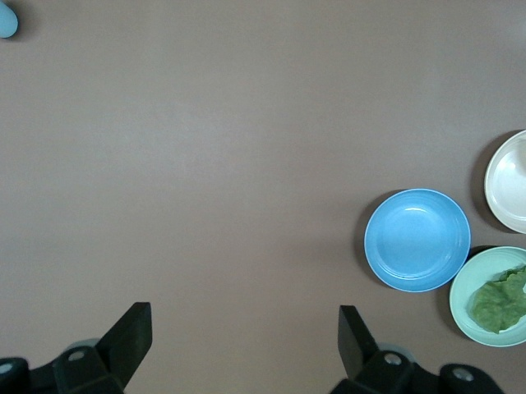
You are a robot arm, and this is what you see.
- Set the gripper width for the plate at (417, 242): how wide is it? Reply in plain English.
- The real-world width of the plate at (417, 242) is close to 19.5 cm.
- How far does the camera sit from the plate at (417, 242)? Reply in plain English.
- The plate at (417, 242) appears at a camera distance of 61.0 cm.
